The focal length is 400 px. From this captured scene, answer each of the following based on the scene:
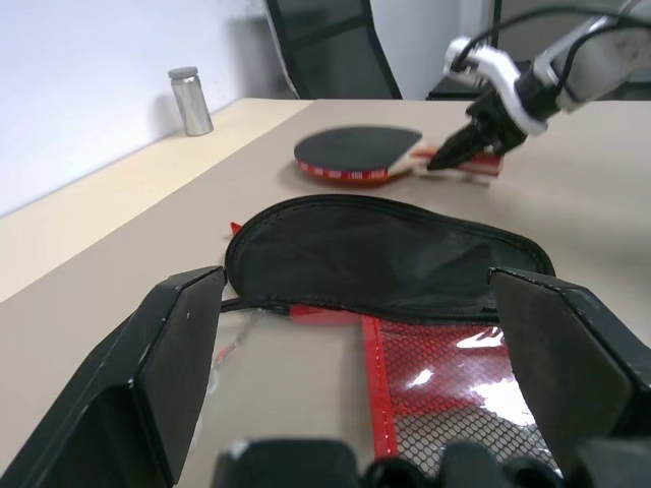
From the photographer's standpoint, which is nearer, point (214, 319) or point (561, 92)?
point (214, 319)

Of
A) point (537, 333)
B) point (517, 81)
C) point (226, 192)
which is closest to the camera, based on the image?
point (537, 333)

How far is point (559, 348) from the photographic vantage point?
7.4 centimetres

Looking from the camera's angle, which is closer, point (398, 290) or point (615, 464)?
point (615, 464)

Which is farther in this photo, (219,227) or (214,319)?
(219,227)

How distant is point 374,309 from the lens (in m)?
0.28

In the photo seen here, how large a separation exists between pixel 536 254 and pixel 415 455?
0.633 ft

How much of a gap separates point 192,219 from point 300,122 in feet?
1.17

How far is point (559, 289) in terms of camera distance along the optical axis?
0.246ft

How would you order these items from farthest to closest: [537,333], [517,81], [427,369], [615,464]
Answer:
1. [517,81]
2. [427,369]
3. [537,333]
4. [615,464]

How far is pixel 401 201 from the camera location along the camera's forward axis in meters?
0.44

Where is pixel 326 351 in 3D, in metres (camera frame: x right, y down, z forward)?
(0.001, 0.071, 0.277)

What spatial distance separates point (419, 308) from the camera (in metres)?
0.28

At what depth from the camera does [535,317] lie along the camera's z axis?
0.272 feet

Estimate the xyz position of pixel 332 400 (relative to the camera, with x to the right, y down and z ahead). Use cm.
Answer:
(0.5, 9.3, 24.5)

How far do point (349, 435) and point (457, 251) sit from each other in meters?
0.18

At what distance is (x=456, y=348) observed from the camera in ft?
0.83

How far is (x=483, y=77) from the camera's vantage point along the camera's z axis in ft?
1.21

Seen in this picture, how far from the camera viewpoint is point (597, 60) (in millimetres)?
304

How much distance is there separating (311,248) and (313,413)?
15.7 cm

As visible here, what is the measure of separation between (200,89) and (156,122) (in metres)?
0.10

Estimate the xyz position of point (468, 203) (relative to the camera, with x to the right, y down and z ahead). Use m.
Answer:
(0.150, -0.045, 0.421)

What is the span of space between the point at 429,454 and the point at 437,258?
0.536 ft
